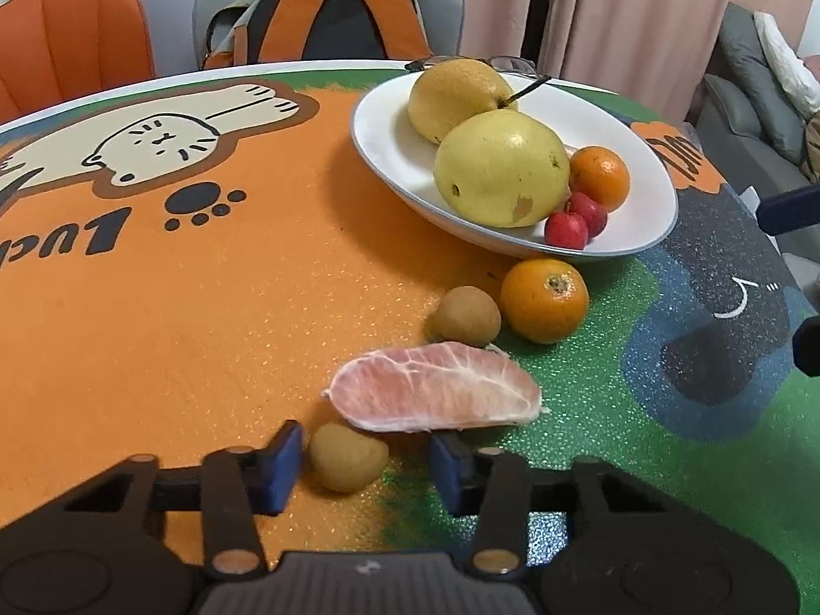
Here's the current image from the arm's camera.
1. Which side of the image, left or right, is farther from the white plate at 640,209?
Left
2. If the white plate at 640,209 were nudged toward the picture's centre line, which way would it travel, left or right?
Left
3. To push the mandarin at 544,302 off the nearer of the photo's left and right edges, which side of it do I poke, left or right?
Left
